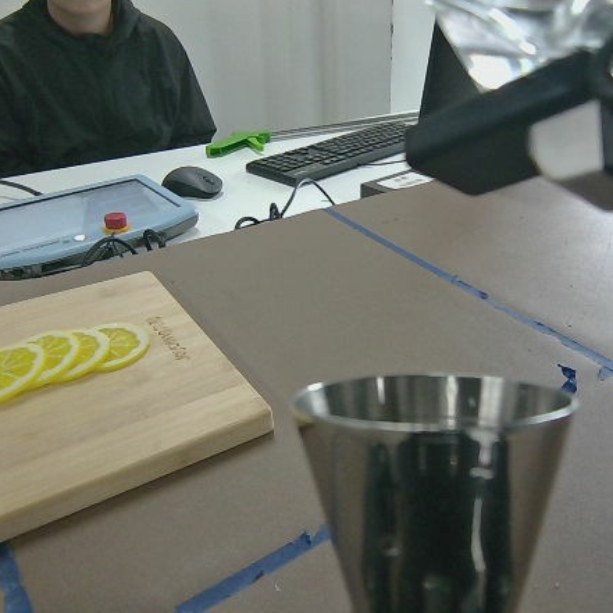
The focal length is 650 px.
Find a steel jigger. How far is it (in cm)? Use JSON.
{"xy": [435, 489], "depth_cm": 12.3}
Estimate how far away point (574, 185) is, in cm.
10.8
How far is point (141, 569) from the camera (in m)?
0.32
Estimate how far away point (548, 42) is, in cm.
11.9
